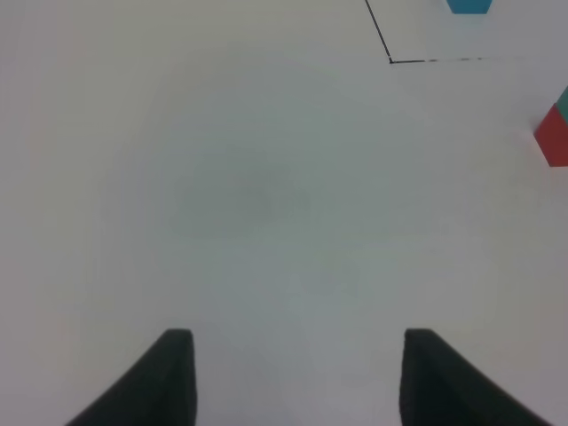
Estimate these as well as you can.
Depth estimate for the red cube at pixel (555, 137), please. [inches]
18.8 inches

Tell me if the spot at (124, 140) is farther away than the spot at (132, 272).
yes

depth from camera for the spot at (26, 212)
[inches]
16.2 inches

How far is the spot at (229, 285) from where the picture was taken, in inches?
15.3 inches

